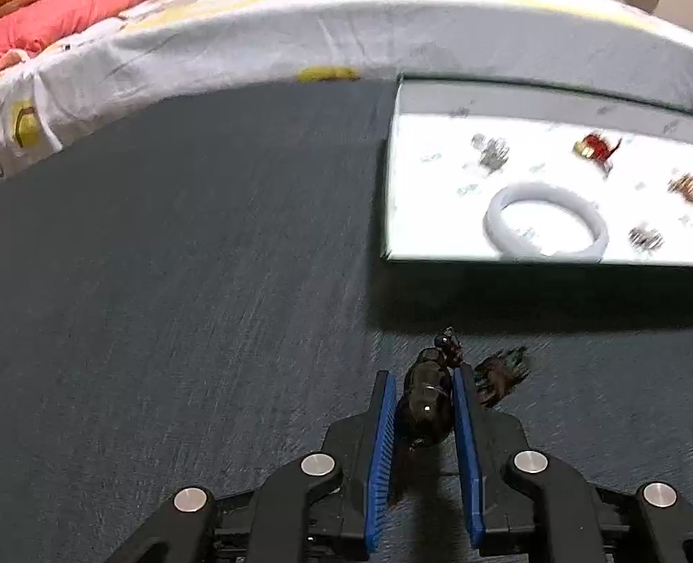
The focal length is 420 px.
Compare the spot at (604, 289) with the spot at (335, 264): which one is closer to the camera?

The spot at (604, 289).

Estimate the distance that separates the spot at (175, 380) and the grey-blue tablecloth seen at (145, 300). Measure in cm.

Approximately 5.7cm.

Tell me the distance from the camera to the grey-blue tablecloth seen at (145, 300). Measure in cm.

Approximately 20.4cm.

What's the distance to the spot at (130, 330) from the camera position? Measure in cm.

Approximately 19.1cm.

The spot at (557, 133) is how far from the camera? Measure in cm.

Approximately 28.7cm.

